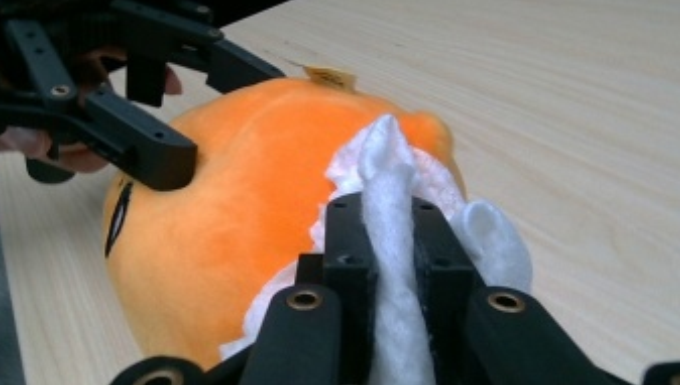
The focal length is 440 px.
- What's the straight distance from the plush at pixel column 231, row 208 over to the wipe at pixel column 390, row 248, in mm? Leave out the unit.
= 48
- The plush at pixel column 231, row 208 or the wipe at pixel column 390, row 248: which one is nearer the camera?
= wipe
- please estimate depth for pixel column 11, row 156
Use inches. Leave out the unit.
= 14.1
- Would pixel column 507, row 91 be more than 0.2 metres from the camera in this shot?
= yep
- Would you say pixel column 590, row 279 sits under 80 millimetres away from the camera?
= nope
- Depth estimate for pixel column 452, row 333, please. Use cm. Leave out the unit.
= 7.8
